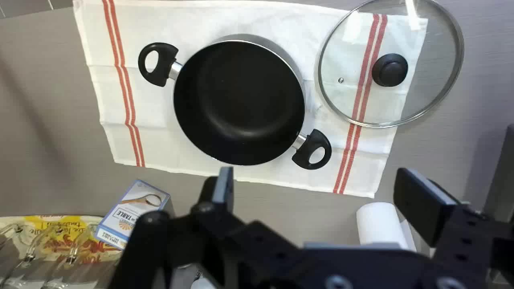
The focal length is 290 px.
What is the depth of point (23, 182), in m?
0.912
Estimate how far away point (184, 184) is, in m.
0.809
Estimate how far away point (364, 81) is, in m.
0.576
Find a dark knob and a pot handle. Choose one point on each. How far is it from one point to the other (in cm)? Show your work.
Dark knob: pixel (390, 66), depth: about 50.4 cm
Pot handle: pixel (315, 141), depth: about 55.0 cm
Offset in the image plane: about 17.5 cm
Depth offset = 55.0 - 50.4 = 4.6 cm
Total distance = sqrt(offset in the image plane^2 + depth offset^2) = sqrt(17.5^2 + 4.6^2) = 18.1 cm
